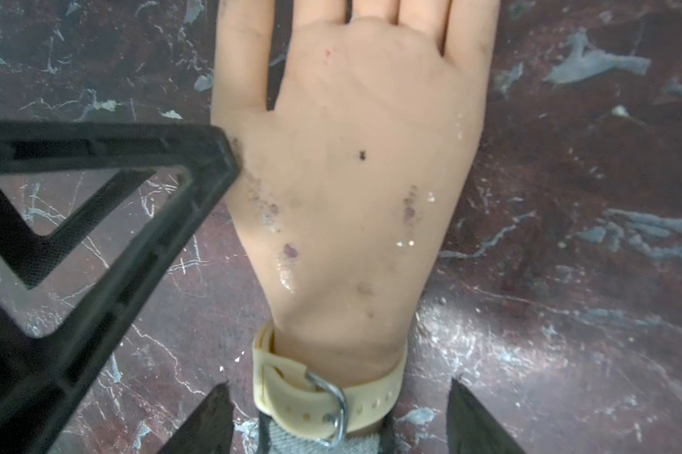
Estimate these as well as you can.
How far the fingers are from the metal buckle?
approx. 1.0 cm
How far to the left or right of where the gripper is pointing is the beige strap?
1.1 cm to the left
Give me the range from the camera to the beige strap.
approx. 9.8 cm
